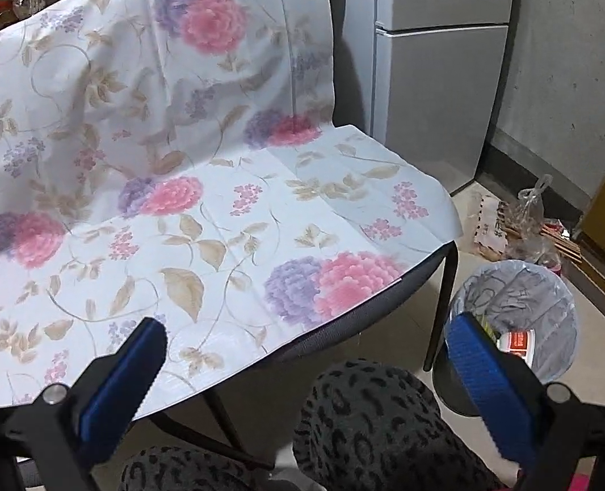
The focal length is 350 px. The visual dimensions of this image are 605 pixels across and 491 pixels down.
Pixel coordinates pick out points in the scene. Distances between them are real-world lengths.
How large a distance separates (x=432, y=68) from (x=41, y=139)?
0.784m

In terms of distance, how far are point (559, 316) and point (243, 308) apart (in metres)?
0.617

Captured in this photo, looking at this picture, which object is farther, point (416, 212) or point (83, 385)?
point (416, 212)

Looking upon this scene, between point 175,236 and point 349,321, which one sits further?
point 175,236

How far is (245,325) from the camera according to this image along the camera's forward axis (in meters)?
0.357

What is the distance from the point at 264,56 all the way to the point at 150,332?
1.775 feet

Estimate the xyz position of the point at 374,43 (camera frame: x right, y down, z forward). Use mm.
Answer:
(149, -416, 624)

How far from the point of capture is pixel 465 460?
11.07 inches

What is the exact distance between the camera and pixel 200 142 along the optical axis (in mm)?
559

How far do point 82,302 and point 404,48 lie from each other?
2.352 ft

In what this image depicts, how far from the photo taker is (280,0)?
0.476 metres

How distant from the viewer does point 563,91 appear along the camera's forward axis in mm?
754

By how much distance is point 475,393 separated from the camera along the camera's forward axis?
0.089 meters

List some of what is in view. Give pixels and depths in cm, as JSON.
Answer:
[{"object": "floral cloth", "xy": [172, 182], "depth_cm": 54.5}, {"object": "chair", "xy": [421, 279], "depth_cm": 40.3}]

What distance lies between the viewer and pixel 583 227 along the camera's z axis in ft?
2.812

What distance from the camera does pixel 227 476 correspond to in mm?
327

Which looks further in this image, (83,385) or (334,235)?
(334,235)

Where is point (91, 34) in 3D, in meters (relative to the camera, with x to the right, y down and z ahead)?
(-0.311, -0.300, 0.371)
